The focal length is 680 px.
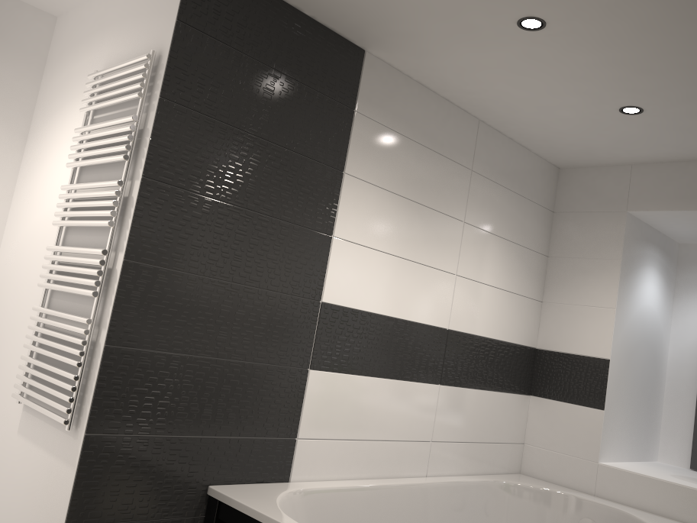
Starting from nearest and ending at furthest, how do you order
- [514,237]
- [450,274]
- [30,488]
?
1. [30,488]
2. [450,274]
3. [514,237]

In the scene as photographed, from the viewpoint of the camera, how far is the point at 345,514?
112 inches

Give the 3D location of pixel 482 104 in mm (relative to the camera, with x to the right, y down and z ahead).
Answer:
(671, -785, 3352)

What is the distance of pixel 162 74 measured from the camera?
2282 millimetres

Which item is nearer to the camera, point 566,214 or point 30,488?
point 30,488

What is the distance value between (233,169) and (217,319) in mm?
551

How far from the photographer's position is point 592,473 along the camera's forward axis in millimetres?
3698

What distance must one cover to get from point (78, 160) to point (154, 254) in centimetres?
61

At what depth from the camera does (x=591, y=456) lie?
3722mm

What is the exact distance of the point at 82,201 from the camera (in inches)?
99.3

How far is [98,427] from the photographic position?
2.17 m

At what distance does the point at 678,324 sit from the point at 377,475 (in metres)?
2.40

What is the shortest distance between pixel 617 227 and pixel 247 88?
2.38m

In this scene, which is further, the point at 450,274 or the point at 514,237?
the point at 514,237

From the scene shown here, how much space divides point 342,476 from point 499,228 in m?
1.61

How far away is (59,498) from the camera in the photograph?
217cm

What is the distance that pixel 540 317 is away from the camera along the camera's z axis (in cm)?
409

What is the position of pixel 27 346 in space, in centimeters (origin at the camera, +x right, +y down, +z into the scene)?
(-117, 31, 247)

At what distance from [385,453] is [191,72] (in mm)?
1881

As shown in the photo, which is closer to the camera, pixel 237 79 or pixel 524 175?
pixel 237 79

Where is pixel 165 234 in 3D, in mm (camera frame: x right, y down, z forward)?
(-624, -91, 2302)

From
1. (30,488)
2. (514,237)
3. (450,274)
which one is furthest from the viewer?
(514,237)

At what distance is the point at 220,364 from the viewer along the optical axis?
2.49 metres
